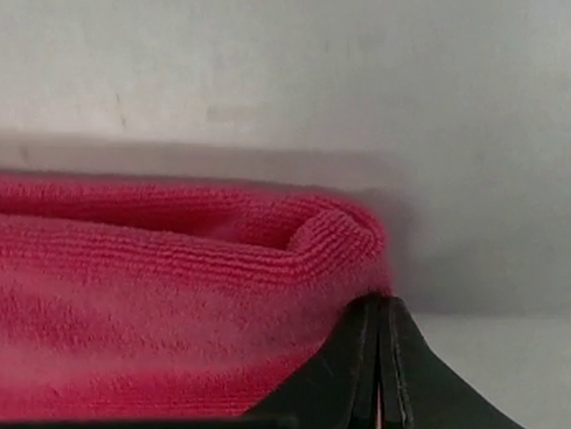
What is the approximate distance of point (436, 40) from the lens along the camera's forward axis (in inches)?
4.77

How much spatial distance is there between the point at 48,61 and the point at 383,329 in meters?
0.09

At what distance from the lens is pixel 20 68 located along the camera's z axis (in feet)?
0.47

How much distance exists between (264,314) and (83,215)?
4.8 centimetres

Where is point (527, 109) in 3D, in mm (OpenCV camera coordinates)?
(48, -21, 123)

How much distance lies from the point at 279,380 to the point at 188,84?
77mm

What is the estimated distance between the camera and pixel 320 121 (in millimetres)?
134

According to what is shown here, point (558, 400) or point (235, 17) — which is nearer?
point (235, 17)

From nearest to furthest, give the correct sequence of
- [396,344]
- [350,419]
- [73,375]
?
[350,419] < [396,344] < [73,375]

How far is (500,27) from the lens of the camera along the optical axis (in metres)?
0.12

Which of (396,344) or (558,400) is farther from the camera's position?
(558,400)

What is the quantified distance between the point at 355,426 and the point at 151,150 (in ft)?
0.29

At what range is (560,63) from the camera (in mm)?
118

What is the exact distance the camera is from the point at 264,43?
0.13 m

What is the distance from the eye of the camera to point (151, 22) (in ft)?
0.43

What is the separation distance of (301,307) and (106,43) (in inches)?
2.71

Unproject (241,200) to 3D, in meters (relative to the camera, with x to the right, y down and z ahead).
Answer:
(-0.009, -0.003, 0.147)

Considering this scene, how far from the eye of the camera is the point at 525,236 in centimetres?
13.6

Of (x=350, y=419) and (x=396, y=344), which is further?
(x=396, y=344)

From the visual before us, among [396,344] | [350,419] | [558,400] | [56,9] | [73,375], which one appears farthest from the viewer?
[73,375]

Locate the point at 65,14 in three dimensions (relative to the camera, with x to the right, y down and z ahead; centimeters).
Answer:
(-4.2, -3.9, 13.5)

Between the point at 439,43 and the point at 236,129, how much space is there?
0.149 feet

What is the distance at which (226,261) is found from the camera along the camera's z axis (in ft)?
0.49
